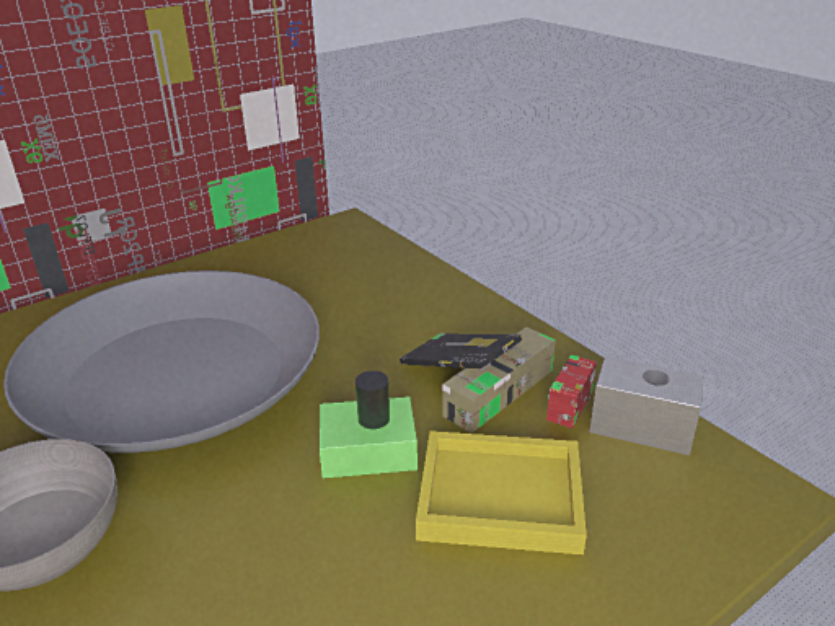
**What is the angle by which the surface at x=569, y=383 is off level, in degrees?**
1°

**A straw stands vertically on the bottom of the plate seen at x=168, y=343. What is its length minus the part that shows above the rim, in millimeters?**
34 mm

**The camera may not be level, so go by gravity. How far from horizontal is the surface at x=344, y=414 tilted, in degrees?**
0°

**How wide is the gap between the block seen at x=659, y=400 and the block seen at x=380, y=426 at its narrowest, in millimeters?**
146 mm

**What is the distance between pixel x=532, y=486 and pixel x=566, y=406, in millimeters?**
85 mm

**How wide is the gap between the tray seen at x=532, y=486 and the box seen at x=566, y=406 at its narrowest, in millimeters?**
37 mm

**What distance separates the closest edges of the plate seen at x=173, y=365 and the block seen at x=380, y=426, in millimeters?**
31 mm

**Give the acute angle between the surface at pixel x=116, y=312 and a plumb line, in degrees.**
50°

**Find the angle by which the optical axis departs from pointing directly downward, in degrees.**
58°

